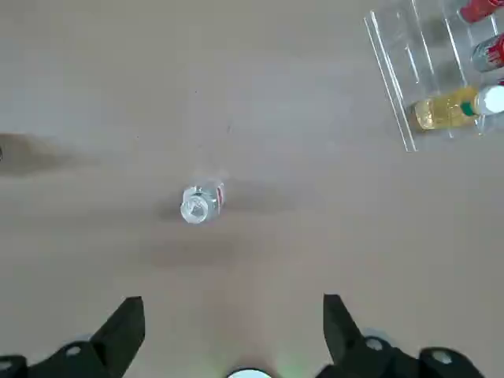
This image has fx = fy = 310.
left or right the drink at (x=201, y=202): left
the drink at (x=201, y=202) distance to camera: 46.8 cm
